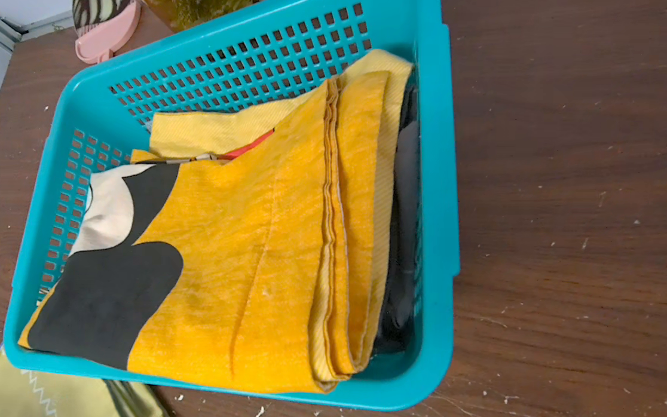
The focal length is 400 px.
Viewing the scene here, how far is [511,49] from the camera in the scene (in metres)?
0.360

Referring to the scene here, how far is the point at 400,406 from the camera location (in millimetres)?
195

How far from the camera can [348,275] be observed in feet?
0.695

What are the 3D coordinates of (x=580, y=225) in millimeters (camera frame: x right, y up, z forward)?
(157, -13, 303)

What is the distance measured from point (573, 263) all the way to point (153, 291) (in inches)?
10.94

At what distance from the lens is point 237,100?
374 mm

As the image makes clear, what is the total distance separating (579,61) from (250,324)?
0.973ft

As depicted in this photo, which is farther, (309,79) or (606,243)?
(309,79)

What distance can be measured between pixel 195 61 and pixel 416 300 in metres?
0.255

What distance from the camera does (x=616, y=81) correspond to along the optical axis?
330 mm

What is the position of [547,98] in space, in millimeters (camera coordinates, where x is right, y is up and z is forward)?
(150, 71, 338)

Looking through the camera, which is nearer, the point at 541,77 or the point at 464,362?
the point at 464,362

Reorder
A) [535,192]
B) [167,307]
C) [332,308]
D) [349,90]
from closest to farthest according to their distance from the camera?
[332,308] → [167,307] → [349,90] → [535,192]

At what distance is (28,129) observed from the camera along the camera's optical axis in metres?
0.567

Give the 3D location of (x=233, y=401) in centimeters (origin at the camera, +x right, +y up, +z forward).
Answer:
(-8.4, -15.3, 32.0)

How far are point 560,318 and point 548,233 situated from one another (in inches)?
2.10

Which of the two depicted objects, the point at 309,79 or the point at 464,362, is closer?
the point at 464,362

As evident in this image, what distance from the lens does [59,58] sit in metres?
0.603

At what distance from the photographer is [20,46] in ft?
2.164

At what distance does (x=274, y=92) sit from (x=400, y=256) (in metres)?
0.190

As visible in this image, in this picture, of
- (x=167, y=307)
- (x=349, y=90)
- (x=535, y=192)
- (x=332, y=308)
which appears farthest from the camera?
(x=535, y=192)

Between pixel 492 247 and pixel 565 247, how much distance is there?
1.64 inches

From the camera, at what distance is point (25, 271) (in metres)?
0.303
